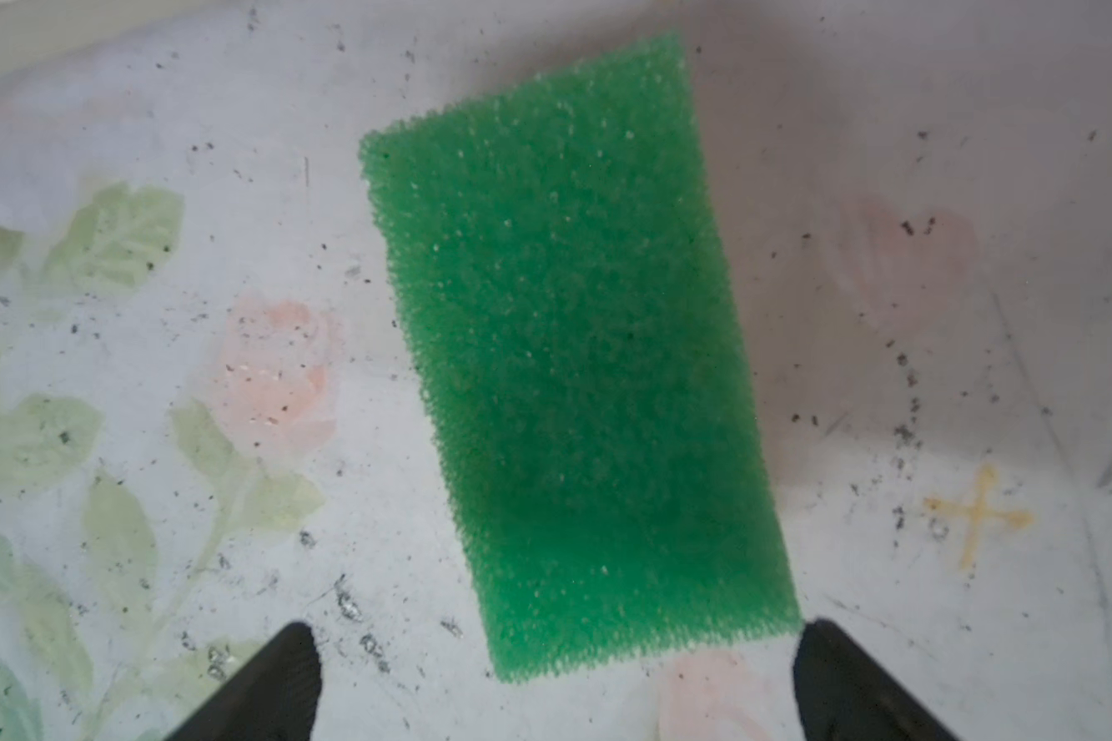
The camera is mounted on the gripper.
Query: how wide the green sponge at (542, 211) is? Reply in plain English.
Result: roughly 6.6 cm
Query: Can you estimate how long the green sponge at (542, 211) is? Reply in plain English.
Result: Approximately 11.1 cm.
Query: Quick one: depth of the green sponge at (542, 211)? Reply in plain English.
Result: Somewhere near 11.3 cm.
